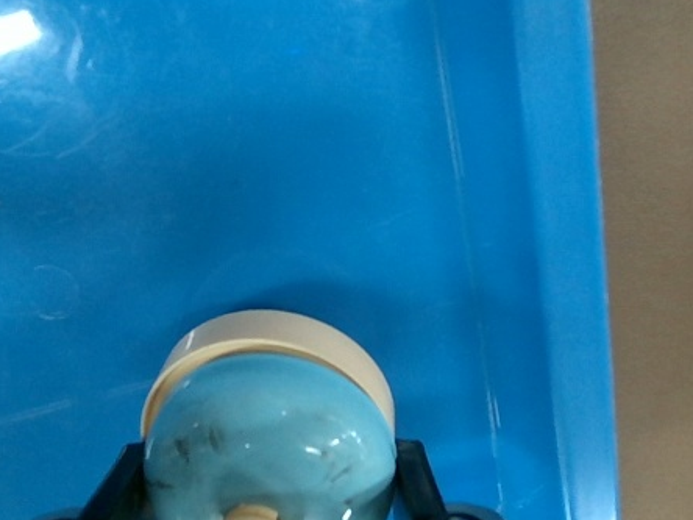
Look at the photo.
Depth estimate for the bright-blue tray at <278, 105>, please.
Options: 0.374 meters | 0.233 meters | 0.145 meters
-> 0.145 meters
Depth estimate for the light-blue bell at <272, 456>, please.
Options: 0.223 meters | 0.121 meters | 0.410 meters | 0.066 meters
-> 0.121 meters
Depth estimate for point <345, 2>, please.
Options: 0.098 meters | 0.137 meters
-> 0.137 meters
